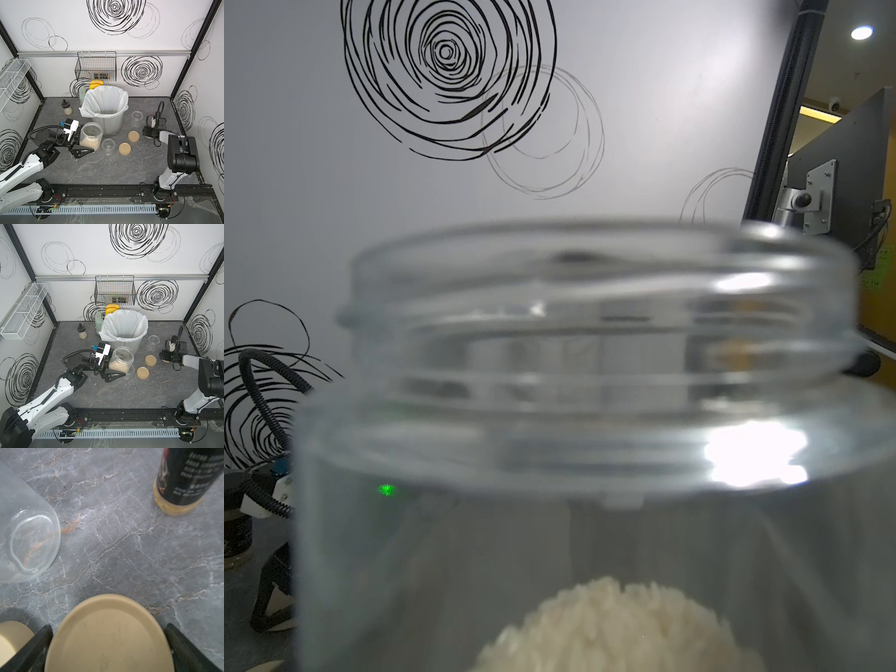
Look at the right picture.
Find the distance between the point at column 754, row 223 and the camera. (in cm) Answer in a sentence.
The point at column 754, row 223 is at a depth of 66.7cm.
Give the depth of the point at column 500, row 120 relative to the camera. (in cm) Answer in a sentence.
In this image, the depth of the point at column 500, row 120 is roughly 62.9cm.
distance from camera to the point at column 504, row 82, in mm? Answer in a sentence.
The z-distance from the camera to the point at column 504, row 82 is 616mm.
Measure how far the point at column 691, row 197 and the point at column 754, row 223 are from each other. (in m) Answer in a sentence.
The distance from the point at column 691, row 197 to the point at column 754, row 223 is 0.127m.
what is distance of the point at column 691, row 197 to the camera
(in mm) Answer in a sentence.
The point at column 691, row 197 appears at a camera distance of 669mm.
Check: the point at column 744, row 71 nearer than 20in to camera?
no
